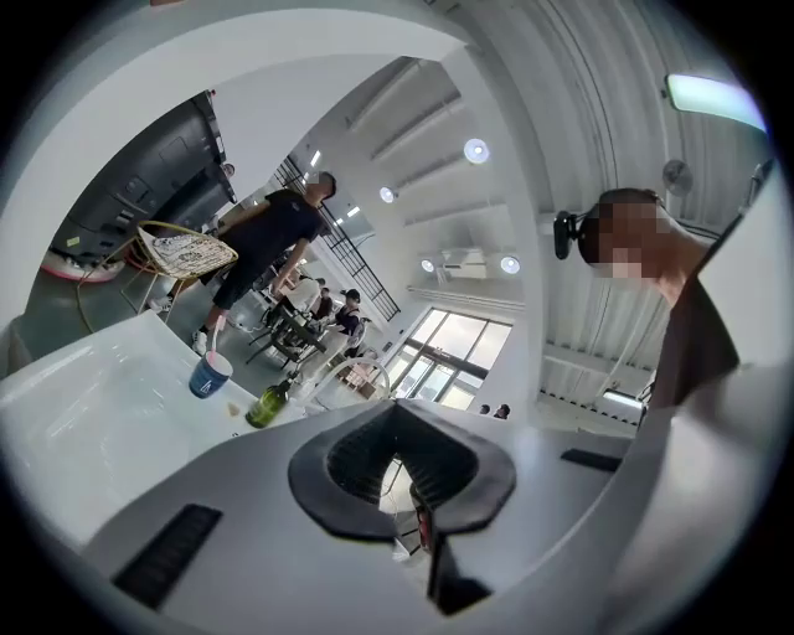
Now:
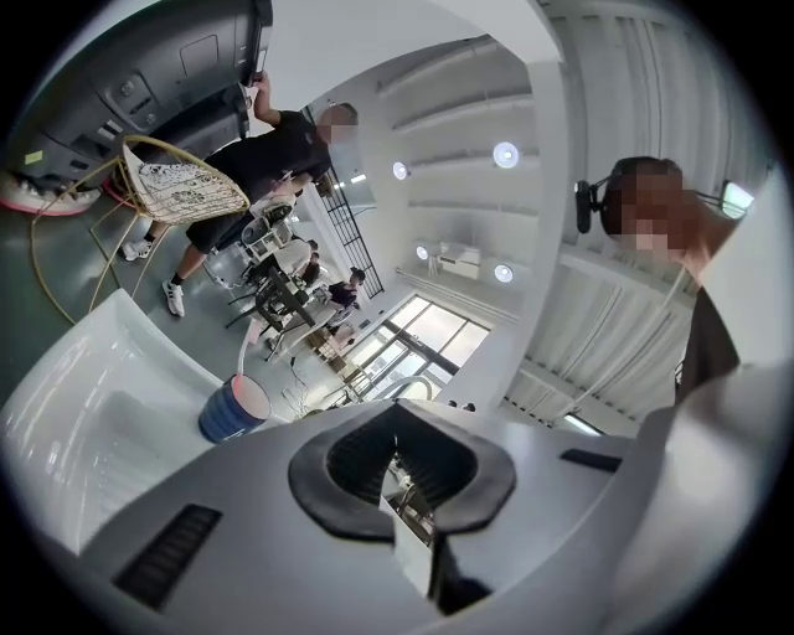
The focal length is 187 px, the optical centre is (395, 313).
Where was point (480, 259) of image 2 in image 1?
[484, 258]
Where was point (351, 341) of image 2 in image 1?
[377, 366]
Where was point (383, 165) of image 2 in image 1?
[372, 194]
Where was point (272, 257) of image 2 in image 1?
[284, 298]
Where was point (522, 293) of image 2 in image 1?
[535, 280]
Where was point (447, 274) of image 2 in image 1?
[457, 280]
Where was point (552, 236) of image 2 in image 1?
[524, 210]
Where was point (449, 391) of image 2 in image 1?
[482, 396]
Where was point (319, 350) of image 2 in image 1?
[346, 379]
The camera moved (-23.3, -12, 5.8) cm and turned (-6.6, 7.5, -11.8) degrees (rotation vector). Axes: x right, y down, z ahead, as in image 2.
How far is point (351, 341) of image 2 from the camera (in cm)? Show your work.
In image 1: (377, 366)
Lens distortion: small
Without the rotation = (377, 366) rotated by (6.6, -7.5, 11.8) degrees = (344, 337)
Disparity in x = 344 - 351 = -7 px, too small to triangulate
Estimated depth ≈ 642.3 cm
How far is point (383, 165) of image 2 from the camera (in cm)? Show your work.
In image 1: (372, 194)
Lens distortion: too large to triangulate
Estimated depth ≈ 538.9 cm
